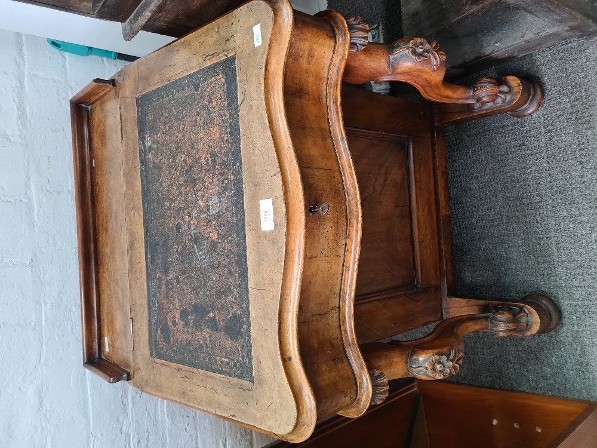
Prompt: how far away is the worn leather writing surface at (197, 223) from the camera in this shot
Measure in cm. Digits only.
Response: 103.6

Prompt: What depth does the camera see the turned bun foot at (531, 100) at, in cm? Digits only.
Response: 131.8

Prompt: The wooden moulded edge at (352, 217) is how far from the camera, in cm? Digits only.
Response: 96.4

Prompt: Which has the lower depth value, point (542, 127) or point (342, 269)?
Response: point (342, 269)

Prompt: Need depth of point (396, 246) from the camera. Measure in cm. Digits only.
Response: 122.0

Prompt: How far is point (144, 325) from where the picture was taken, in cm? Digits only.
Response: 113.2

